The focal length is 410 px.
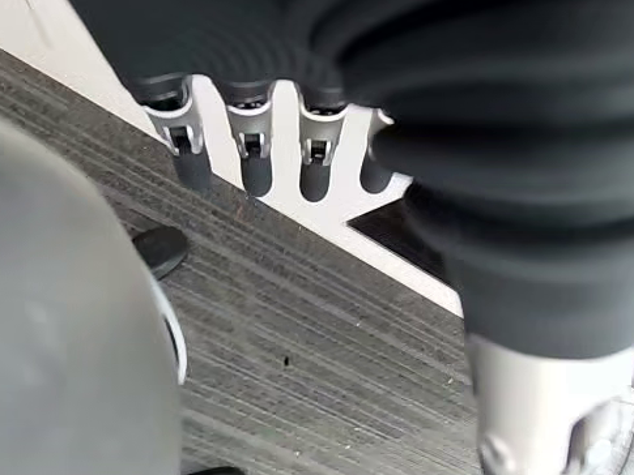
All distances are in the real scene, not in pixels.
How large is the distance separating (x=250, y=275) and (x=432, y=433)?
38.5 cm

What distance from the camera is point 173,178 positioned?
0.57 meters

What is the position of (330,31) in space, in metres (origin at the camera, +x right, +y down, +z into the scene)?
(0.002, -0.031, 0.063)

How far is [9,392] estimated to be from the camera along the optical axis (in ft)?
0.30

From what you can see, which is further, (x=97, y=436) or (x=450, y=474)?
(x=450, y=474)

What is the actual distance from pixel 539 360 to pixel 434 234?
0.111 ft

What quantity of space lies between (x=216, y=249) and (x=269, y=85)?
1.464ft

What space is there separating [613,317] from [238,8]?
7.6 centimetres

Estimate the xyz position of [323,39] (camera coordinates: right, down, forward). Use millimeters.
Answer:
(1, -31, 66)

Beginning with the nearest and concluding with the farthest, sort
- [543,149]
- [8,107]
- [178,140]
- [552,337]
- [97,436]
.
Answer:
1. [543,149]
2. [552,337]
3. [97,436]
4. [178,140]
5. [8,107]

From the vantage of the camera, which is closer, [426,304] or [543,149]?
[543,149]

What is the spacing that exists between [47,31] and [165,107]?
53.8 cm

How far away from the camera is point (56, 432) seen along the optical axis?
0.315 feet

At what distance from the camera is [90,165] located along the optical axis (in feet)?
1.79

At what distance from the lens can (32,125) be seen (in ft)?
1.75

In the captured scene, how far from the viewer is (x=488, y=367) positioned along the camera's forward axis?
8.6cm

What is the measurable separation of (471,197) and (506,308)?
23 millimetres

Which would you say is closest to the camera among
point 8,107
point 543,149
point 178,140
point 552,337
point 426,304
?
point 543,149

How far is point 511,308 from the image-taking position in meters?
0.07

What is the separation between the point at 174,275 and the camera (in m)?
0.56

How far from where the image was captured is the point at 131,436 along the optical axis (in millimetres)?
111

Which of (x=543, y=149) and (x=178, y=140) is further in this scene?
(x=178, y=140)

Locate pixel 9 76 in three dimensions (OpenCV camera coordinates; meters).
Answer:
(-0.385, -0.202, 0.533)
